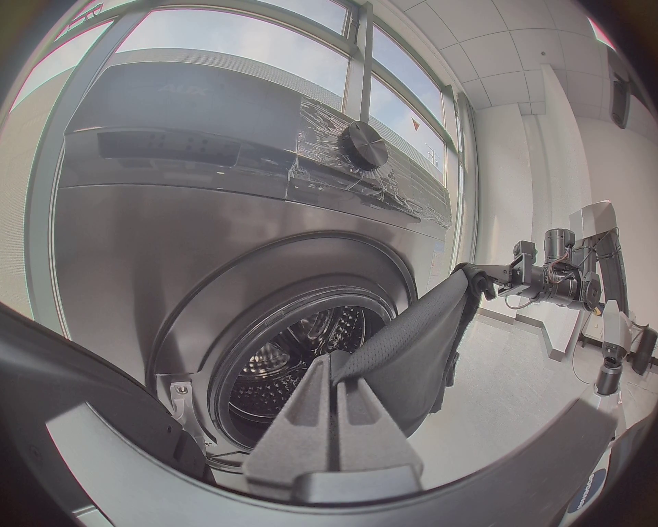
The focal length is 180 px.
I'm trying to figure out if pixel (x=396, y=241) or pixel (x=455, y=232) is closer to the camera. Which?
[A] pixel (x=455, y=232) [B] pixel (x=396, y=241)
Answer:
[B]
I'm trying to figure out if pixel (x=319, y=234) or pixel (x=407, y=207) is closer to the camera. Which?
[A] pixel (x=319, y=234) [B] pixel (x=407, y=207)
Answer:
[A]
I'm trying to figure out if pixel (x=268, y=267) or pixel (x=368, y=256) is closer to the camera. Which?
[A] pixel (x=368, y=256) [B] pixel (x=268, y=267)
Answer:
[B]
How much distance separates the camera from pixel (x=434, y=273)?
[A] 14 in [B] 24 in
Answer:
[A]
